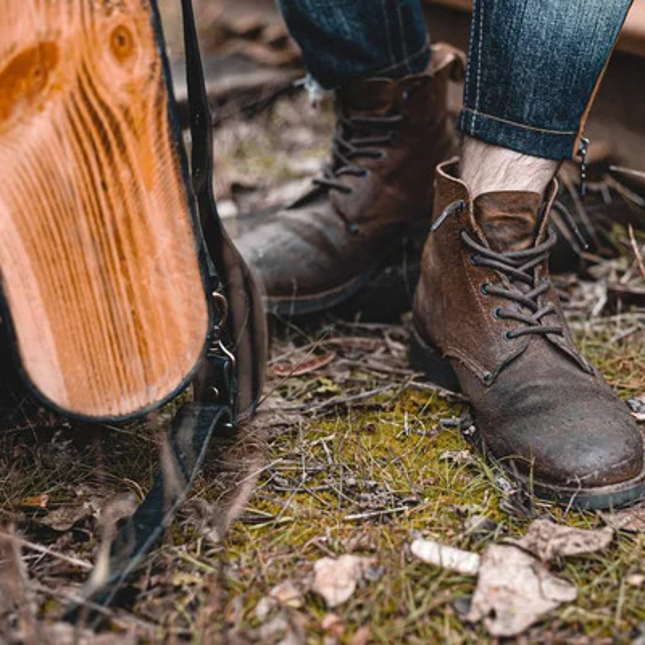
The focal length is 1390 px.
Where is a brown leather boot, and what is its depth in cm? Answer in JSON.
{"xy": [518, 352], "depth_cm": 113.2}
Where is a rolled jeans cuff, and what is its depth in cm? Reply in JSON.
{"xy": [518, 136], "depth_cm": 112.7}
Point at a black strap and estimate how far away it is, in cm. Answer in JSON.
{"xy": [157, 500], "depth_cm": 100.3}
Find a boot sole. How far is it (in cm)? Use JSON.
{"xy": [526, 482], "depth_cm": 108.6}
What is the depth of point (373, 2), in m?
1.277
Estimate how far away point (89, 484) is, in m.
1.094
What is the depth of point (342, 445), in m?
1.152
